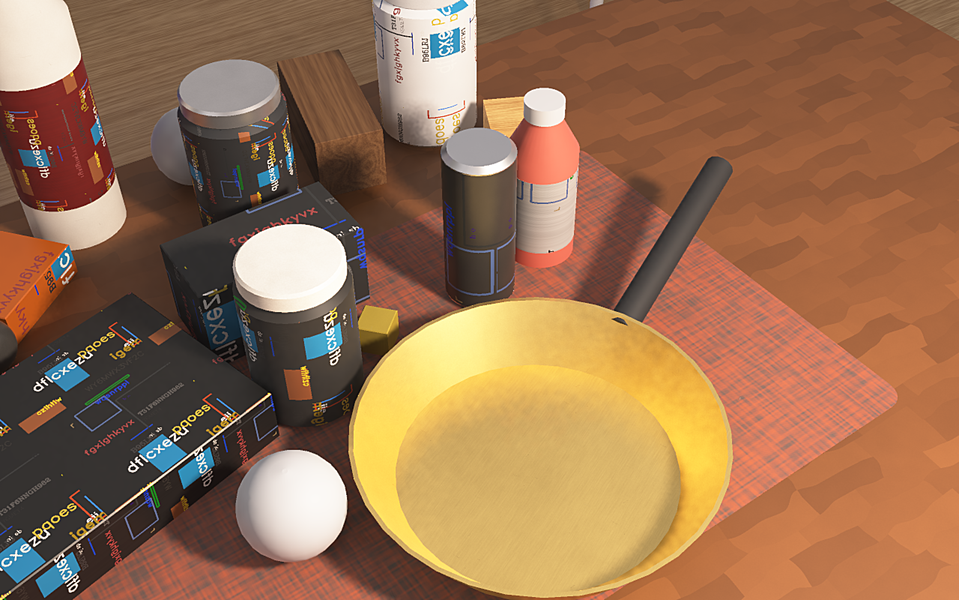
**Question:** Calculate the distance from the bottle at <545, 181> to the pan at <548, 436>. Report lengths in millimetres. Just the number.
**Answer:** 191

**Question:** Roughly how far is the cube at <377, 330> from the can at <479, 215> in the actual scene in millimetres? Just the number.
**Answer:** 109

**Question:** Give me the depth of the cube at <377, 330>. Report lengths in millimetres. Just the number.
**Answer:** 796

